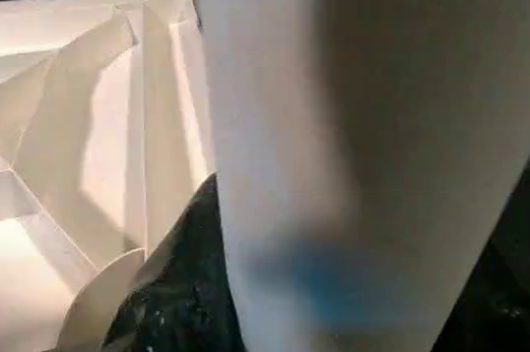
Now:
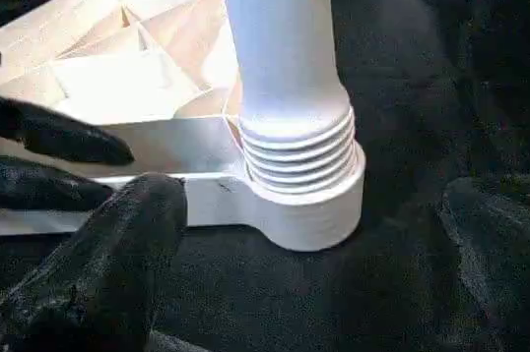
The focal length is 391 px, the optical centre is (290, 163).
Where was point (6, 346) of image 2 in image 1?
on the gripper
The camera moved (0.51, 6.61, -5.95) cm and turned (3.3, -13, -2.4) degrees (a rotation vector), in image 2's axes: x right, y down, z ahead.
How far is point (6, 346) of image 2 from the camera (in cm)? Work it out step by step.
Same point in image 1: it moves with the camera, so can't triangulate
Depth: about 5.0 cm
